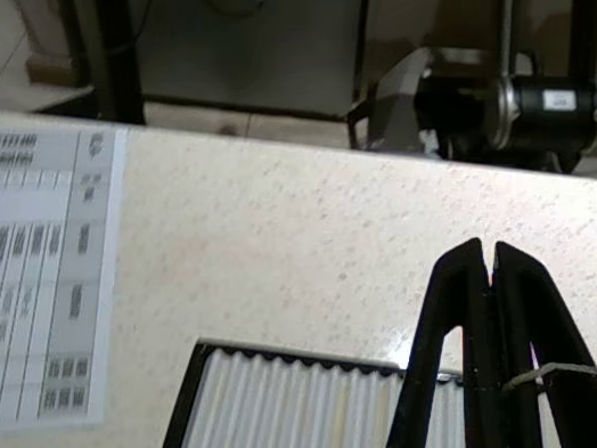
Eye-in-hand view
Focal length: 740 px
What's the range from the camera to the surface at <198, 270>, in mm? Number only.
412

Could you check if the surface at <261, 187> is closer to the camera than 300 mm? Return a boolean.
false

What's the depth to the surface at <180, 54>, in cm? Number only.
193.4

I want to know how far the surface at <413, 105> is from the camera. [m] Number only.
1.507

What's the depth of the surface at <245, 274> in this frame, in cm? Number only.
41.0

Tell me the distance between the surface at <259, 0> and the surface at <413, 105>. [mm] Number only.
512

